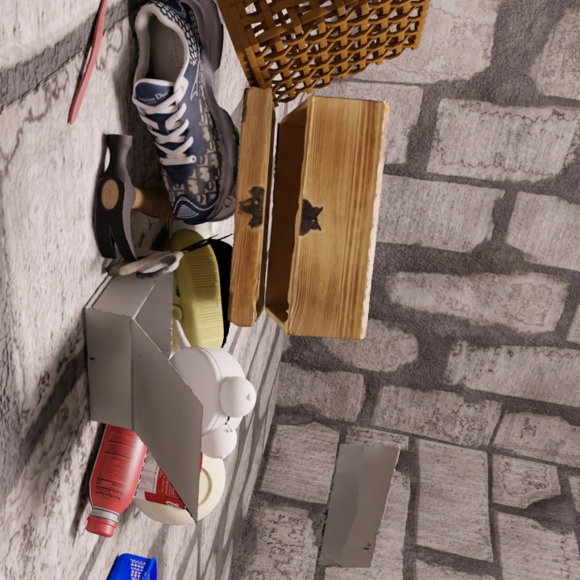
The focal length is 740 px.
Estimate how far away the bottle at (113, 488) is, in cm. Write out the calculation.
Opposite edges: (128, 429), (98, 534)
Real size across the line of sight ≈ 13.8 cm
Apparent size = √((128 − 98)² + (534 − 429)²) = 109 px
Depth = focal length × real size ÷ apparent size = 740 × 13.8 ÷ 109 = 93.7 cm
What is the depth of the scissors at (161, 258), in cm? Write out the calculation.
Opposite edges: (108, 274), (227, 243)
Real size across the line of sight ≈ 14.4 cm
Apparent size = √((227 − 108)² + (274 − 243)²) = 123 px
Depth = focal length × real size ÷ apparent size = 740 × 14.4 ÷ 123 = 86.6 cm
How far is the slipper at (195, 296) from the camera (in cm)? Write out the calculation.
Opposite edges: (190, 229), (203, 347)
Real size across the line of sight ≈ 17.5 cm
Apparent size = √((203 − 190)² + (347 − 229)²) = 119 px
Depth = focal length × real size ÷ apparent size = 740 × 17.5 ÷ 119 = 108.8 cm
